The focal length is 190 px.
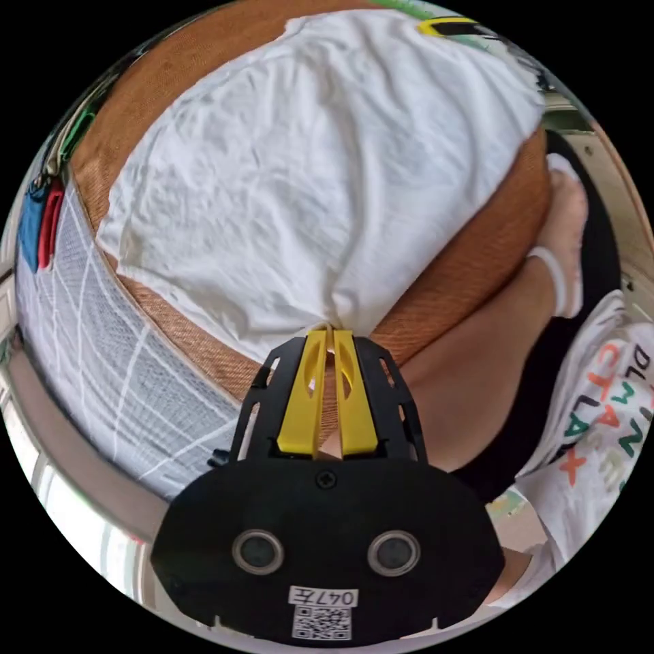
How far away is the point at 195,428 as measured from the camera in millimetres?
356

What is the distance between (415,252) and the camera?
0.202m

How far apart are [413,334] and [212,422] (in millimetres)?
421

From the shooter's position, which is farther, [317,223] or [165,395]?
[165,395]

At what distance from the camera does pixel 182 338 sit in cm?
25.8

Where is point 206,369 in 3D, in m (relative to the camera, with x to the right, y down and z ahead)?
(-0.208, 0.062, 0.283)

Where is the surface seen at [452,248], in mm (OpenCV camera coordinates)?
(159, -109, 204)

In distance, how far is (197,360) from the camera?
275 mm

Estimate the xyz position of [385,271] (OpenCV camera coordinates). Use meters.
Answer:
(0.066, -0.072, 0.211)

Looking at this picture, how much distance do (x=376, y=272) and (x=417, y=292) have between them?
6.3 cm

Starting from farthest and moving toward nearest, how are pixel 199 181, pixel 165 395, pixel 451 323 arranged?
pixel 165 395 → pixel 451 323 → pixel 199 181

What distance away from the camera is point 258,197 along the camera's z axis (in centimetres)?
18.1

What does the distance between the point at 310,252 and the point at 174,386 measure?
1.196ft

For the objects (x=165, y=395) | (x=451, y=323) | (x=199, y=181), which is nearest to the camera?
(x=199, y=181)

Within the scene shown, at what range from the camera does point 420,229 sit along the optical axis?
7.45 inches

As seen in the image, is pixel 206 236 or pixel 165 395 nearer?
pixel 206 236

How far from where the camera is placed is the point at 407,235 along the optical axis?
19.3 centimetres

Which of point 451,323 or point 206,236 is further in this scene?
point 451,323

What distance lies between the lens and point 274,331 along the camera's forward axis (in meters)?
0.249

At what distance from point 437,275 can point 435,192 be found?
0.105 metres

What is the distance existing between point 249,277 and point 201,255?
0.076 m

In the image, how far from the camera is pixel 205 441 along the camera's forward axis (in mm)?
380

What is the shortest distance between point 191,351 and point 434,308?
14.88 inches
